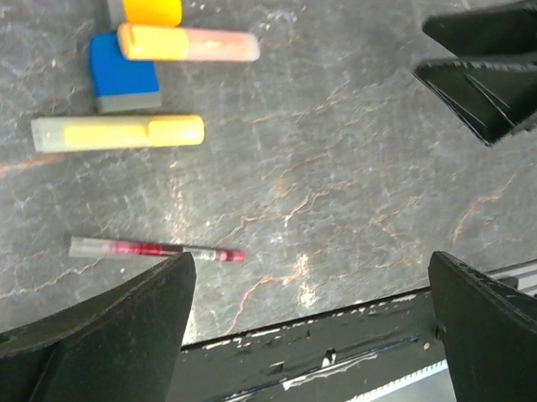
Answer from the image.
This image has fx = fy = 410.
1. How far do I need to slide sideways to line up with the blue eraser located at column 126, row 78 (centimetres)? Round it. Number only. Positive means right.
-13
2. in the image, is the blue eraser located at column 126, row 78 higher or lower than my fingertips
higher
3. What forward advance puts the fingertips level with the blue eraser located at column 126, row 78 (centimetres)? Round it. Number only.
18
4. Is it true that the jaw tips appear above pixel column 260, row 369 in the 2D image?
yes
